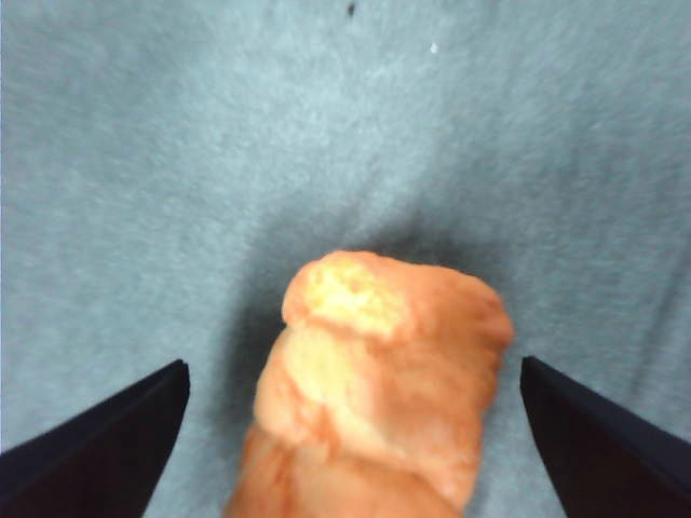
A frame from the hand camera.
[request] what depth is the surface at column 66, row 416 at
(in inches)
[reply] 6 inches
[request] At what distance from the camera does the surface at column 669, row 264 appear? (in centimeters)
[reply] 15 centimeters
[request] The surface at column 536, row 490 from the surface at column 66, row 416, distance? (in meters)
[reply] 0.14 meters
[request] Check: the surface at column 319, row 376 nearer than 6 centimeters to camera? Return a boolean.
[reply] false
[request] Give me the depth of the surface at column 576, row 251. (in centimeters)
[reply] 15 centimeters
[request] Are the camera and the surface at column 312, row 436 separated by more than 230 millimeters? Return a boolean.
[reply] false
